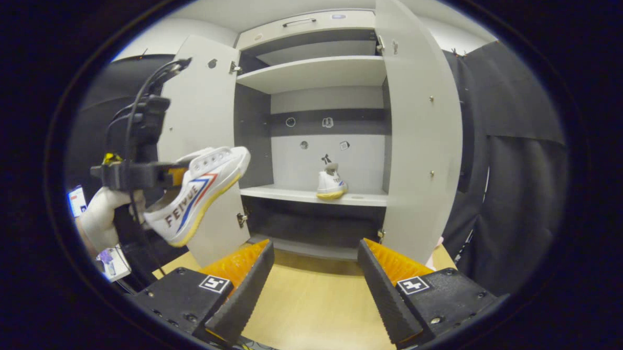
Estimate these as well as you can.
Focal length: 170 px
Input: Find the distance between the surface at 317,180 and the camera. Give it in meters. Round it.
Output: Approx. 0.71 meters
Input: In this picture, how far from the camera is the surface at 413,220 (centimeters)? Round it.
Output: Approx. 21 centimeters
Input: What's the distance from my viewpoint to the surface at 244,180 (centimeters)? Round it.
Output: Approx. 55 centimeters
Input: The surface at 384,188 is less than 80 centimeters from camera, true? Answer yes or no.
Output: Yes
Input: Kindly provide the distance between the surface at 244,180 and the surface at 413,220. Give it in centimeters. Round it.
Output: Approx. 52 centimeters
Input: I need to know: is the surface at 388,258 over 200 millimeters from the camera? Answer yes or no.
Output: No
